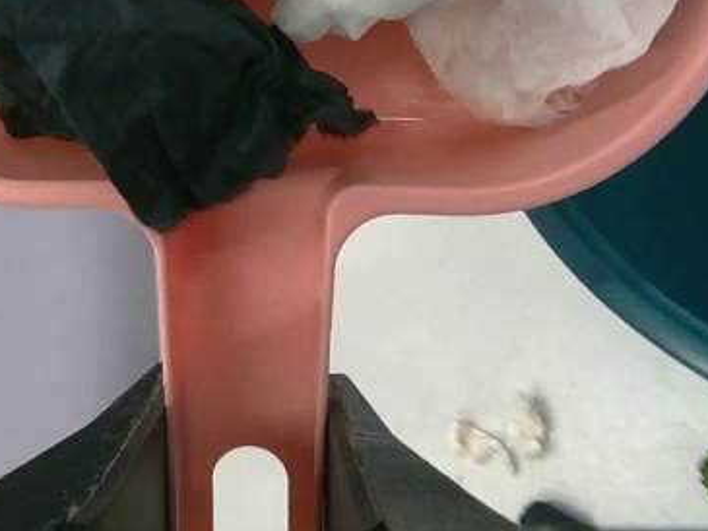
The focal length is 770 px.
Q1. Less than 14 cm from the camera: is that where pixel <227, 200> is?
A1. yes

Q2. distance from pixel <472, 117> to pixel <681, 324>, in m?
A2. 0.062 m

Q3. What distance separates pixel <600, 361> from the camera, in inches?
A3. 17.2 in

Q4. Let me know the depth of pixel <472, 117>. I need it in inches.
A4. 5.1 in

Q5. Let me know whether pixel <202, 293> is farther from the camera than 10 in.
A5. no

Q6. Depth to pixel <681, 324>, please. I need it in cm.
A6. 15.4 cm

